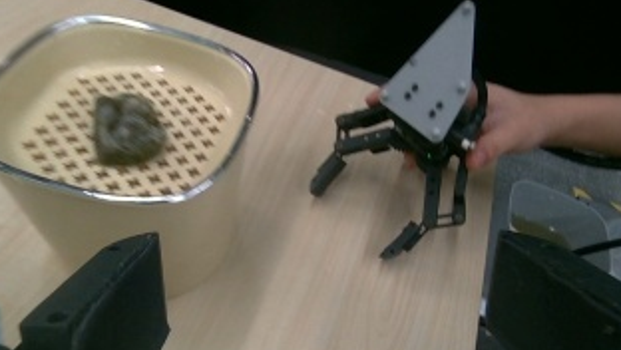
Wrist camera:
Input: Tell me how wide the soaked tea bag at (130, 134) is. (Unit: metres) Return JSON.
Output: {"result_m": 0.037}
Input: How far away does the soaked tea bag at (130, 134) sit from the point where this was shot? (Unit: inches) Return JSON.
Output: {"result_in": 9.7}
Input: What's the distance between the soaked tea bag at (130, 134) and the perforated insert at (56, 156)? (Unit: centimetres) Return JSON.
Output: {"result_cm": 4.5}
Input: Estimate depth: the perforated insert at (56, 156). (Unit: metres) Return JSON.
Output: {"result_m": 0.247}
